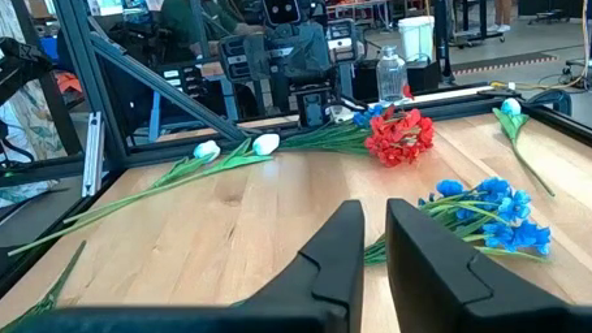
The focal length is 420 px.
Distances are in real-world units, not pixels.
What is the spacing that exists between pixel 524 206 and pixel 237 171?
0.446m

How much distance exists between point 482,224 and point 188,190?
0.433 metres

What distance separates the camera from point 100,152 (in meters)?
0.742

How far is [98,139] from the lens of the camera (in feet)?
2.420

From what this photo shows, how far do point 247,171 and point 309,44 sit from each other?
0.231 metres

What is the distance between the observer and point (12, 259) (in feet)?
1.747

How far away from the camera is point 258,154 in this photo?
2.411 feet

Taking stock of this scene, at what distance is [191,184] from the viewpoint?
2.216 ft

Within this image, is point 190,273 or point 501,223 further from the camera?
point 190,273

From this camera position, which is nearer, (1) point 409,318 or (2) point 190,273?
(1) point 409,318

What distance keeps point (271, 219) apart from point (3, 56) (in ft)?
2.297

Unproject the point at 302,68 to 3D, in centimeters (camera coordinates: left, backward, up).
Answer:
(-1.0, -57.7, 13.5)

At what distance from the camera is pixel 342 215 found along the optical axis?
0.313ft

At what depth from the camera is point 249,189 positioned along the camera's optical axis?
2.030 ft

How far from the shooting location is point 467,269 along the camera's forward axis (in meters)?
0.068

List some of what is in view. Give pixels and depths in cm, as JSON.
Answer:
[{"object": "blue spray", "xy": [497, 208], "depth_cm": 37.9}]

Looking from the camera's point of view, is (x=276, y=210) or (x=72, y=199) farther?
(x=72, y=199)

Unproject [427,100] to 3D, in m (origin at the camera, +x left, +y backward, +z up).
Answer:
(-0.257, -0.809, 0.129)
